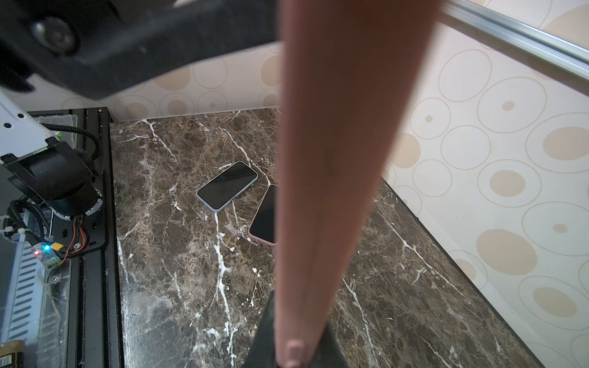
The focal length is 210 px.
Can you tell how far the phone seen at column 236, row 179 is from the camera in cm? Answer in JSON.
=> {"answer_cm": 53.5}
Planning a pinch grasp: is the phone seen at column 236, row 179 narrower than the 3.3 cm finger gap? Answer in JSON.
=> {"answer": false}
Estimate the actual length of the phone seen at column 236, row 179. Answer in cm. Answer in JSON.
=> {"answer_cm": 14.8}
